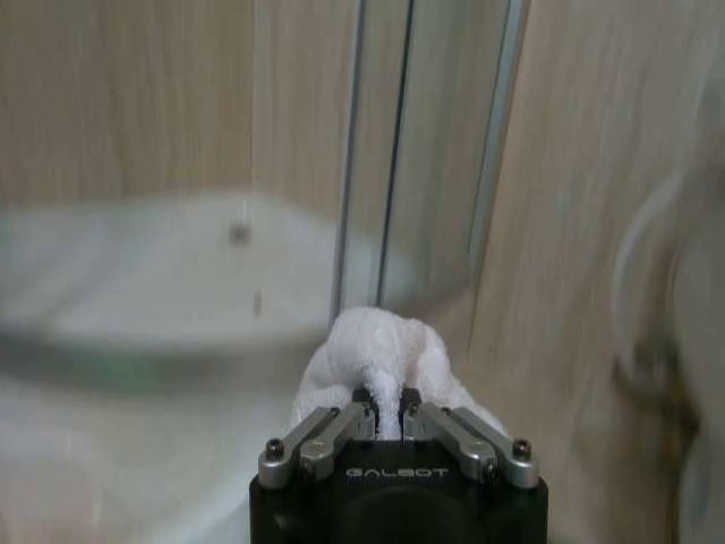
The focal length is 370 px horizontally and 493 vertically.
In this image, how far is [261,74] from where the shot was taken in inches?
38.91

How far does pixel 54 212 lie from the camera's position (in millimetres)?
769

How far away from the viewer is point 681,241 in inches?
22.42
